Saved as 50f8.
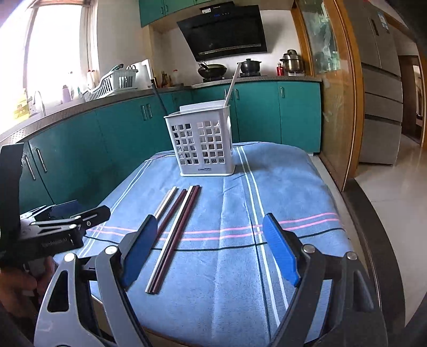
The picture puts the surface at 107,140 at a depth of 0.674 meters.
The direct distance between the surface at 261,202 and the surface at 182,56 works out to 2.198 meters.
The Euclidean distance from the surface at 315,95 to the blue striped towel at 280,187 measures 1.383 meters.
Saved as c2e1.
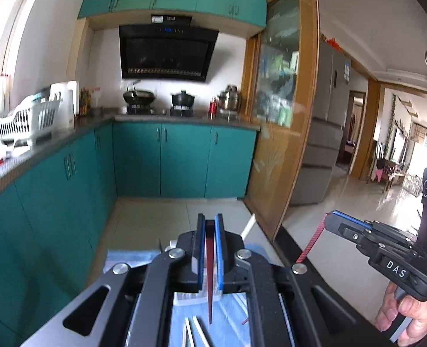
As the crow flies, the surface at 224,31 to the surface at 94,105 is 1.539 meters.
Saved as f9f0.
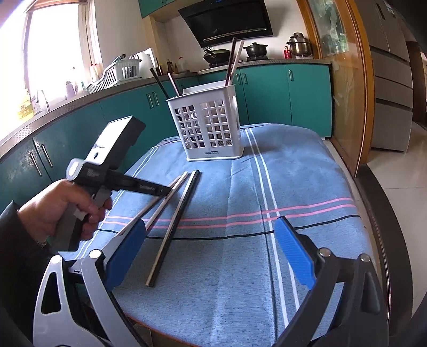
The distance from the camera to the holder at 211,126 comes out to 0.330 meters.
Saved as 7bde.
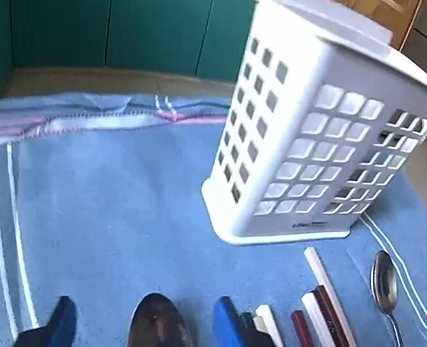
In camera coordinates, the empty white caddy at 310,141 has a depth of 0.171 meters.
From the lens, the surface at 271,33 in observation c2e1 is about 1.261 meters away.
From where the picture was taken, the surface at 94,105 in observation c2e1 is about 1.252 meters away.
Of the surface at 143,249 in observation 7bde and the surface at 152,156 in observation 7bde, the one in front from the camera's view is the surface at 143,249 in observation 7bde.
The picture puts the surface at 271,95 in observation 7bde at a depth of 0.168 meters.
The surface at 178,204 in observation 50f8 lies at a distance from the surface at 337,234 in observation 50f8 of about 0.289 meters.
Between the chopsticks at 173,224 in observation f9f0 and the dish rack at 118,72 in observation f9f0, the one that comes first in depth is the chopsticks.
